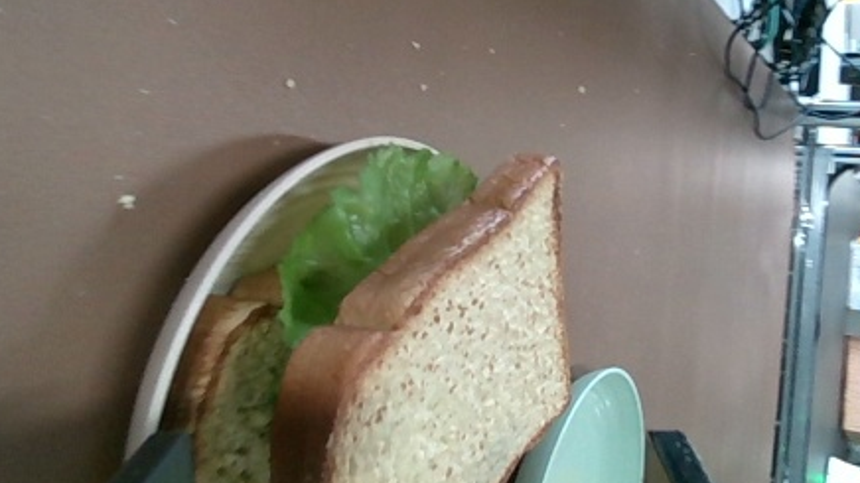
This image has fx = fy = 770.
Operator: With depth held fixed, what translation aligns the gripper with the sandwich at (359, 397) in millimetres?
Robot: Left 17 mm, up 0 mm
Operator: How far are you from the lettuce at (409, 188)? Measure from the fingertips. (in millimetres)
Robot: 124 mm
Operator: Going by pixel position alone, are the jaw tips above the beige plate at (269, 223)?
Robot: No
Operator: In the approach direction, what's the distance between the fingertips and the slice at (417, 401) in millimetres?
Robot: 48 mm
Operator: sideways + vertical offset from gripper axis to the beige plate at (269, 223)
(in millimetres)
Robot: Left 53 mm, up 35 mm
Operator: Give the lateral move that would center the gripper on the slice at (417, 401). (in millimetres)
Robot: Left 5 mm
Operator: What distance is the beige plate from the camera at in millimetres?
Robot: 241 mm
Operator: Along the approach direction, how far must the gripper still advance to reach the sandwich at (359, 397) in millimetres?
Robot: 26 mm
